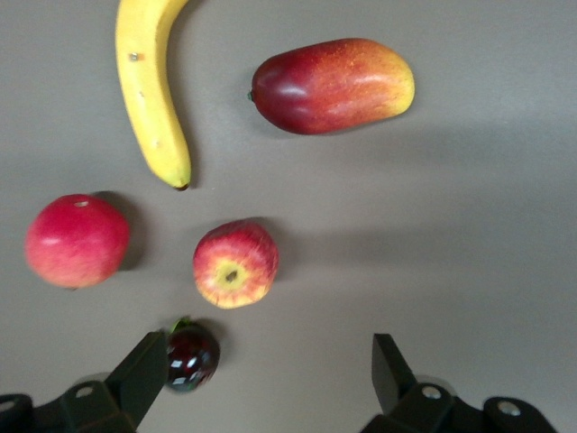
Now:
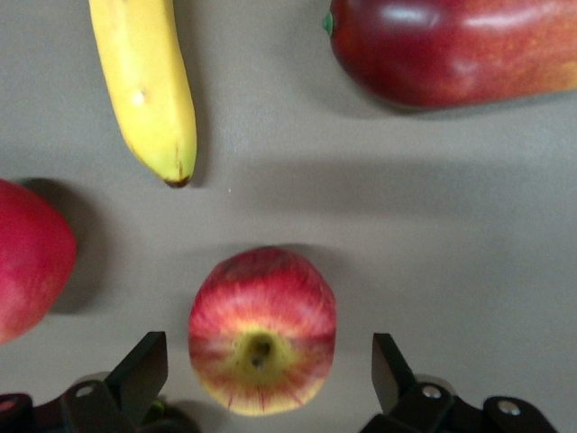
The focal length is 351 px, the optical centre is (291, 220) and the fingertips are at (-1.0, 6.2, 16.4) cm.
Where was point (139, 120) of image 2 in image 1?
[156, 157]
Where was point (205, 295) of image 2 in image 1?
[199, 247]
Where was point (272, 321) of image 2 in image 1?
[233, 256]
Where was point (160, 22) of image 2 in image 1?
[162, 104]
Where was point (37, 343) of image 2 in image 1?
[112, 288]
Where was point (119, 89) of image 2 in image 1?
[143, 141]
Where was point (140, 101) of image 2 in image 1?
[155, 147]
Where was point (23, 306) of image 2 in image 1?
[108, 261]
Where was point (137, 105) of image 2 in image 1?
[154, 149]
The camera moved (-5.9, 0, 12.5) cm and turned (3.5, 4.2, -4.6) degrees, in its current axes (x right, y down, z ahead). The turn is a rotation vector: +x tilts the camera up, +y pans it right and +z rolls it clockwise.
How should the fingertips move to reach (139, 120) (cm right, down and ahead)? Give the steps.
Match in image 1: (156, 157)
Lens distortion: small
Corrected for the turn = (156, 157) rotated by (-3.5, -4.2, 4.6) degrees = (132, 165)
Shift in y = 165 - 120 = 45 px
Pixels from centre = 165 - 220 = -55 px
Depth = (focal length * move down - pixels from centre * move ahead) / shift = (351 * 0 - (-55) * 12.5) / 45 = (0 - (-687.5)) / 45 = 687.5 / 45 = 15.3 cm
Right of the camera = (x - centre x) * depth / focal length = (139 - 291) * 15.3 / 351 = -6.6 cm
Down from the camera = (y - centre y) * depth / focal length = (120 - 220) * 15.3 / 351 = -4.4 cm
Offset = (right, down, depth) - fingertips = (-6.6, -4.4, 15.3) - (-1.0, 6.2, 16.4) = (-5.6, -10.6, -1.1) cm
Between the fingers? no
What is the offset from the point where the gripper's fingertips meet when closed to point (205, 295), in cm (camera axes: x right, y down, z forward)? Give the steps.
Match in image 1: (199, 247)
Lens distortion: small
Corrected for the turn = (199, 247) rotated by (-3.5, -4.2, 4.6) degrees = (167, 261)
Shift in x = 167 - 205 = -38 px
Pixels from centre = 167 - 291 = -124 px
Depth = (focal length * move right - pixels from centre * move ahead) / shift = (351 * (-5.9) - (-124) * 12.5) / (-38) = (-2070.9 - (-1550)) / (-38) = -520.9 / (-38) = 13.7 cm
Right of the camera = (x - centre x) * depth / focal length = (205 - 291) * 13.7 / 351 = -3.4 cm
Down from the camera = (y - centre y) * depth / focal length = (295 - 220) * 13.7 / 351 = 2.9 cm
Offset = (right, down, depth) - fingertips = (-3.4, 2.9, 13.7) - (-1.0, 6.2, 16.4) = (-2.4, -3.3, -2.7) cm
Between the fingers? no
